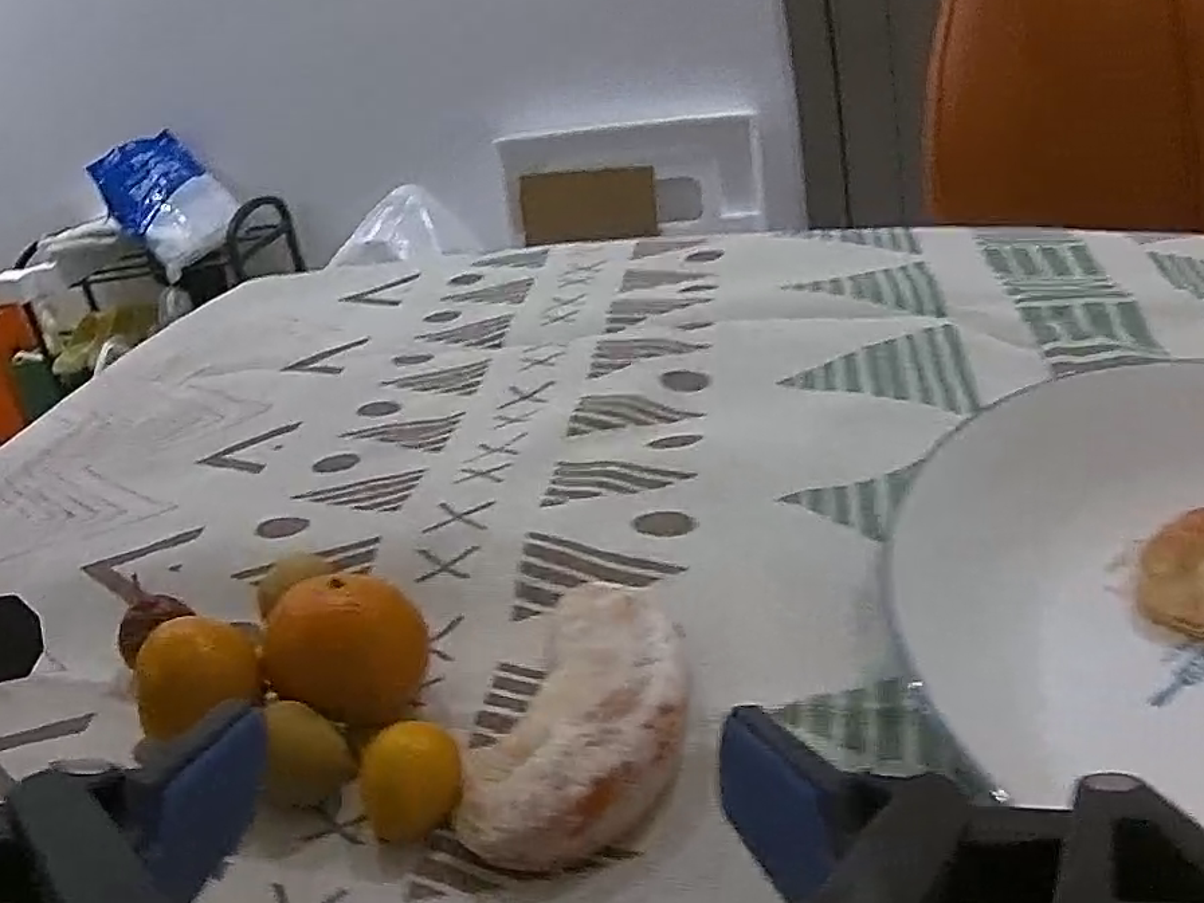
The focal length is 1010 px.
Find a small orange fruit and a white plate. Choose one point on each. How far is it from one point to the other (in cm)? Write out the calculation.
Small orange fruit: pixel (345, 638), depth ≈ 24.3 cm
White plate: pixel (1039, 517), depth ≈ 23.6 cm
Difference in the image plane ≈ 18.2 cm
Depth difference = 24.3 - 23.6 = 0.7 cm
Total distance = √(difference in the image plane² + depth difference²) = √(18.2² + 0.7²) = 18.2 cm
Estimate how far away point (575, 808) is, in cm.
19.9
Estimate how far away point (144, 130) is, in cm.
195.1
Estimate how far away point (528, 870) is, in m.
0.20
